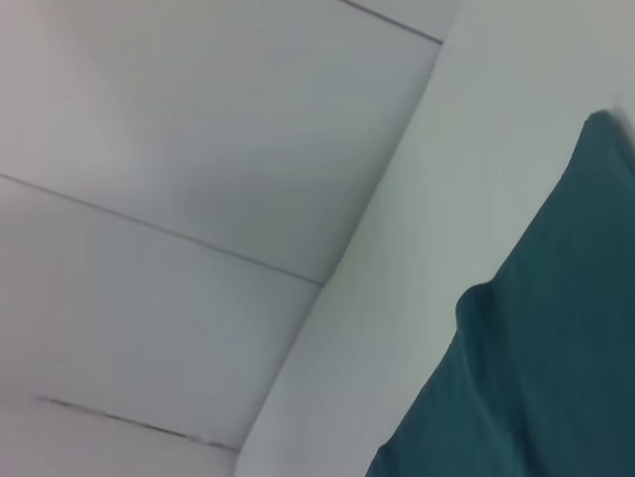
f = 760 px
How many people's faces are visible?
None
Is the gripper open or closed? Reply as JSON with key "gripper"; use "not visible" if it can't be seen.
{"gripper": "not visible"}
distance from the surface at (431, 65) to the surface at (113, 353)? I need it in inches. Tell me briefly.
Roughly 26.5 inches in a straight line.
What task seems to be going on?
No task is evident; the view just shows dark teal fabric beside pale surfaces.
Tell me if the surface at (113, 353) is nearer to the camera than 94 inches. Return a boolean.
true
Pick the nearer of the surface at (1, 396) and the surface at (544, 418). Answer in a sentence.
The nearer one is the surface at (544, 418).
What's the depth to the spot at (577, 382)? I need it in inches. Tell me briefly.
Depth: 17.0 inches.
